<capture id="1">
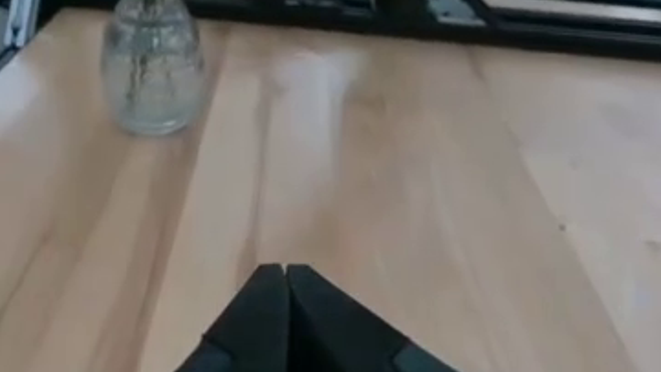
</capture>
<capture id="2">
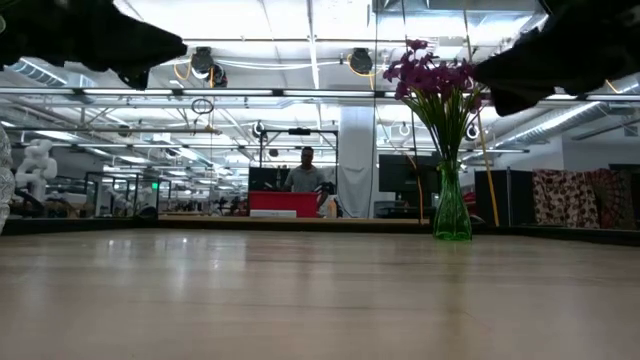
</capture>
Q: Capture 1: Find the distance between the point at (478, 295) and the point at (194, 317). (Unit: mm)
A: Roughly 152 millimetres
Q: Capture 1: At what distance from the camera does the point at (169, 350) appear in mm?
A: Roughly 266 millimetres
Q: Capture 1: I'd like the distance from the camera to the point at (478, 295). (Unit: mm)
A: Roughly 334 millimetres
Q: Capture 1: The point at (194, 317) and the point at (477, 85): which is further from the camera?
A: The point at (477, 85)
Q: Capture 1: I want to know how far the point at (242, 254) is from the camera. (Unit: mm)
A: Roughly 329 millimetres
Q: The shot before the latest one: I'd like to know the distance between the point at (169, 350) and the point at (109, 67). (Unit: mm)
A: Roughly 215 millimetres
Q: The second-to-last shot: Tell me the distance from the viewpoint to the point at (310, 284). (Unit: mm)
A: Roughly 97 millimetres
